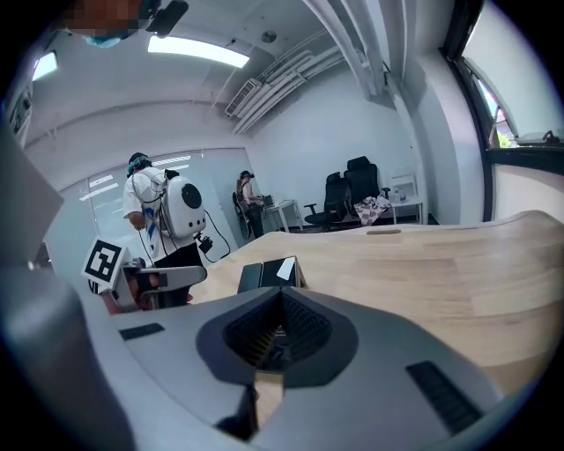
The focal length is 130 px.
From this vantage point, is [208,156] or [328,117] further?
[208,156]

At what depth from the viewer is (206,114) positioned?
2308 mm

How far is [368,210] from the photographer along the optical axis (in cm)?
154.0

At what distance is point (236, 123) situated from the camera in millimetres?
2856

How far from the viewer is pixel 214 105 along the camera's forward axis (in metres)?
1.903

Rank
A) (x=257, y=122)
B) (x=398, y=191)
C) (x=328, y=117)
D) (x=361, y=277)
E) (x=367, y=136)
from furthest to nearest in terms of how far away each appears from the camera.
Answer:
(x=257, y=122) > (x=328, y=117) > (x=367, y=136) > (x=398, y=191) > (x=361, y=277)

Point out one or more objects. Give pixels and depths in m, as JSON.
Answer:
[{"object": "telephone", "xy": [270, 273], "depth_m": 0.234}]

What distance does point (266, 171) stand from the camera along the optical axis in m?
3.079

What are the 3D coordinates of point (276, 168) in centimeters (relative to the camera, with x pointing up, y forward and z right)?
(121.5, 289.2, -14.6)

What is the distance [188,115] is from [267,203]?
2.646m

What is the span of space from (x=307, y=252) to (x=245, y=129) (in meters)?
3.374

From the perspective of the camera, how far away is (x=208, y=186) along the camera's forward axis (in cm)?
246.8

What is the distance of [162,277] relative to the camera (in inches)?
5.60

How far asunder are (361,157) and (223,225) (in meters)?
2.835

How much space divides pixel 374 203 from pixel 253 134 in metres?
3.126

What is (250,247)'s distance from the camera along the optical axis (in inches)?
28.16

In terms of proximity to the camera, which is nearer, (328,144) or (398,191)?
(398,191)

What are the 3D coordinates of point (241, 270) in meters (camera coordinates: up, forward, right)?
(-0.185, 0.479, -0.159)
